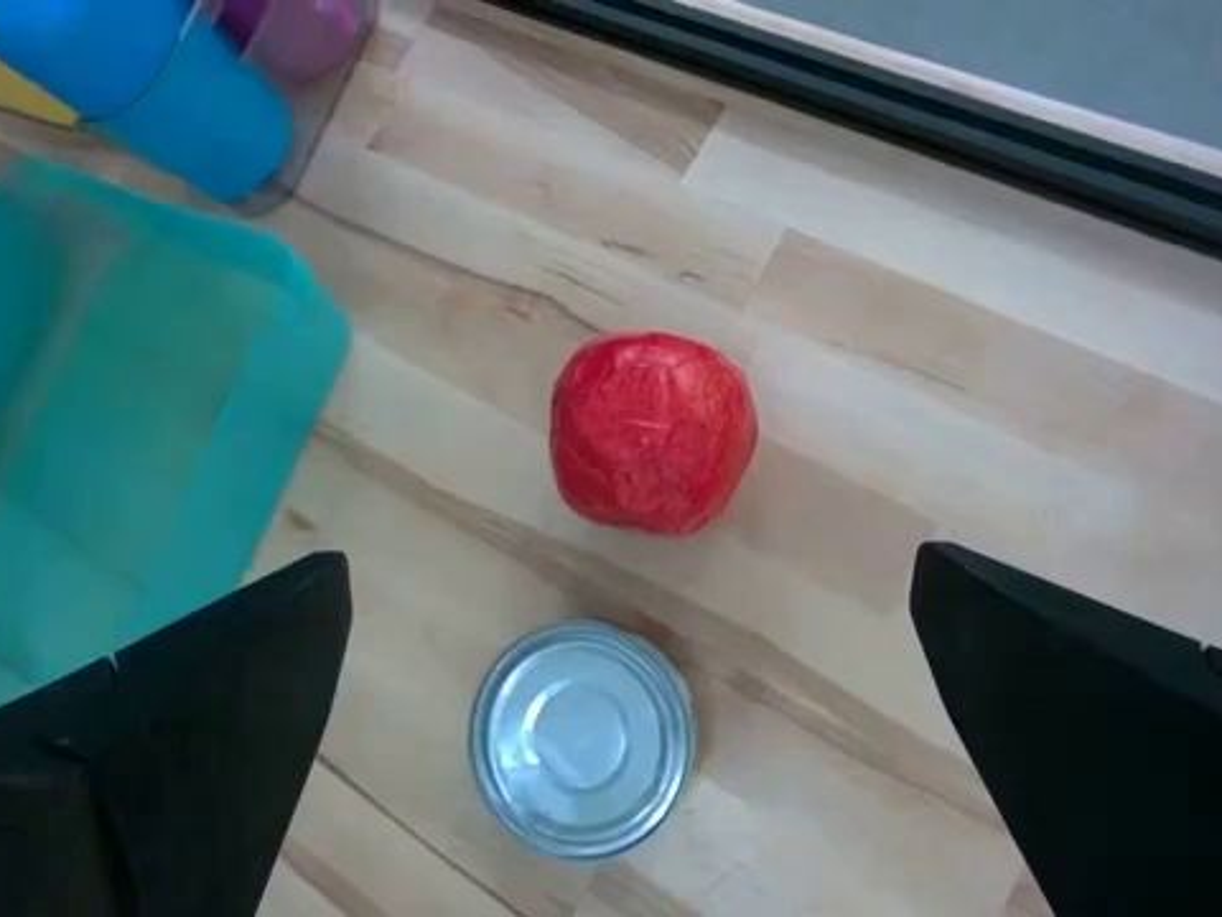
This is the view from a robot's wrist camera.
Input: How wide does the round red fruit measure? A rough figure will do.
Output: Approx. 3 inches.
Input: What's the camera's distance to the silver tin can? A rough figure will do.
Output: Approx. 12 inches.
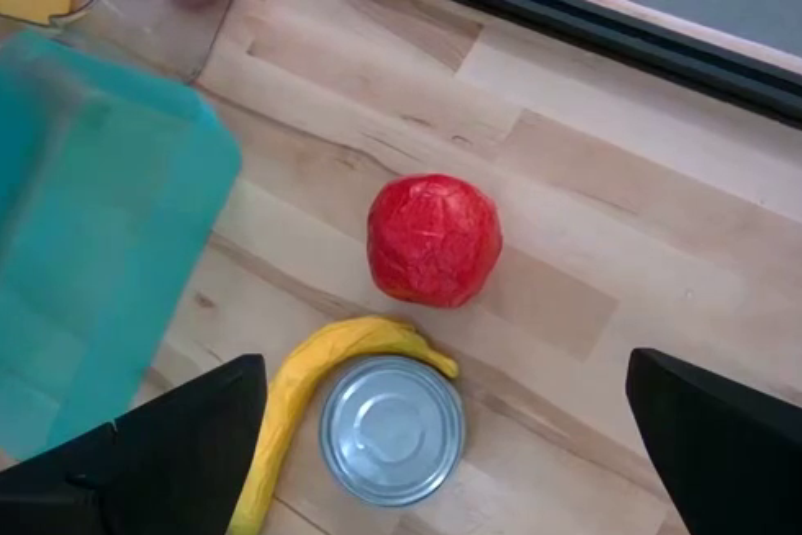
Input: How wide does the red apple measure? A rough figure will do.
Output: Approx. 3 inches.
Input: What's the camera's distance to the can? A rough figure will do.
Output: Approx. 12 inches.
